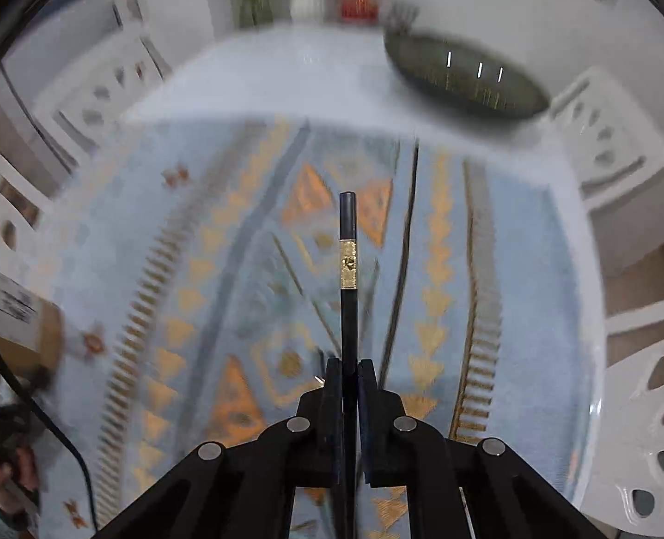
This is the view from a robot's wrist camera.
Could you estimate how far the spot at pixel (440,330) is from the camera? 204 millimeters
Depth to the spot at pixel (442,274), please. 227 millimeters
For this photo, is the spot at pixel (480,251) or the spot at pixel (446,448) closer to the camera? The spot at pixel (446,448)
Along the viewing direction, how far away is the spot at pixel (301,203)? 264 millimeters
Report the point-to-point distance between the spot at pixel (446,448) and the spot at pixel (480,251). 223 millimeters
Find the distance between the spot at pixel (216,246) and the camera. 241 millimeters
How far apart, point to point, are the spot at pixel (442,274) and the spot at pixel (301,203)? 144 millimeters
